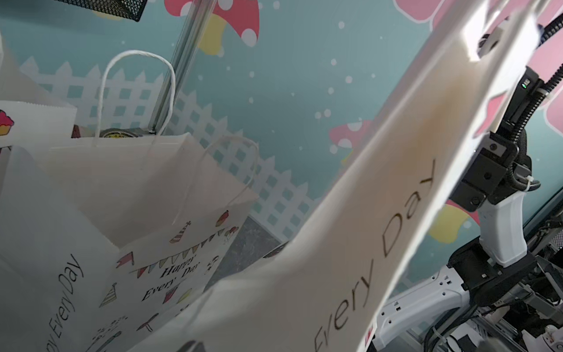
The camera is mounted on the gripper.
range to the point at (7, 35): 61.3 cm
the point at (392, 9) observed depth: 65.8 cm
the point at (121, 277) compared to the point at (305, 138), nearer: The point at (121, 277)
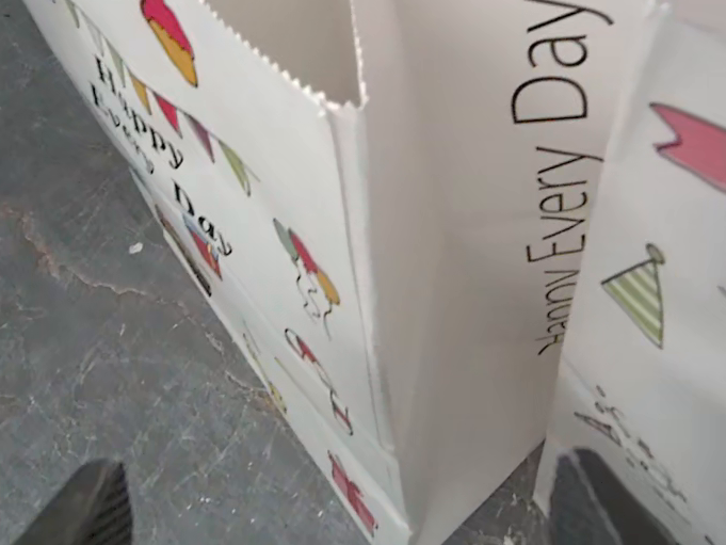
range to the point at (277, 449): 35.6 cm
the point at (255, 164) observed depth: 13.7 cm
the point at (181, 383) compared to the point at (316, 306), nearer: The point at (316, 306)
